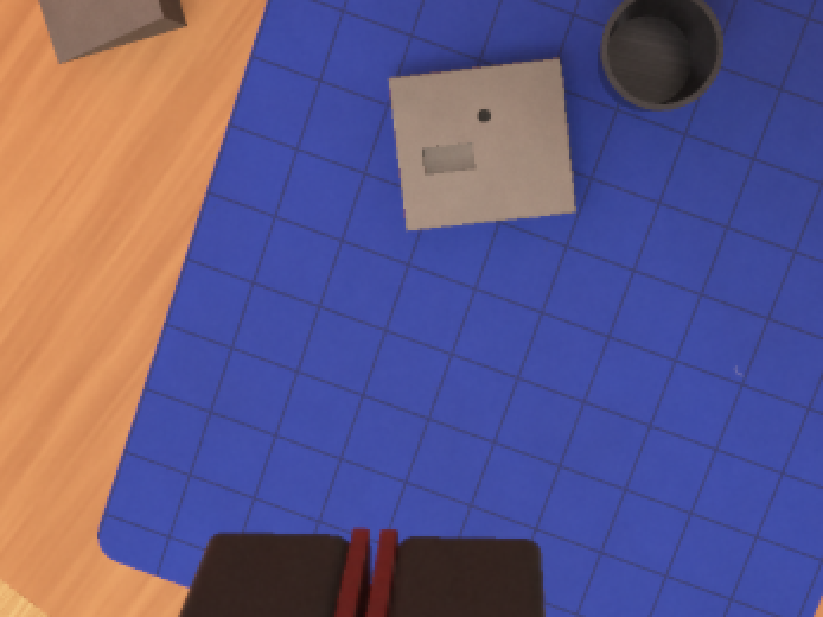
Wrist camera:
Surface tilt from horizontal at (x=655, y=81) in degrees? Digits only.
0
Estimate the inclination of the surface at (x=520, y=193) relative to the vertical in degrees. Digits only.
90
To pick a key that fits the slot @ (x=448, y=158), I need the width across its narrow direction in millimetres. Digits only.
10
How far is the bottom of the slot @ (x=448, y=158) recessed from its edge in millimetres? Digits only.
4
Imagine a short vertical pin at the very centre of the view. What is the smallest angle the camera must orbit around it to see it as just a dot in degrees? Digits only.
10
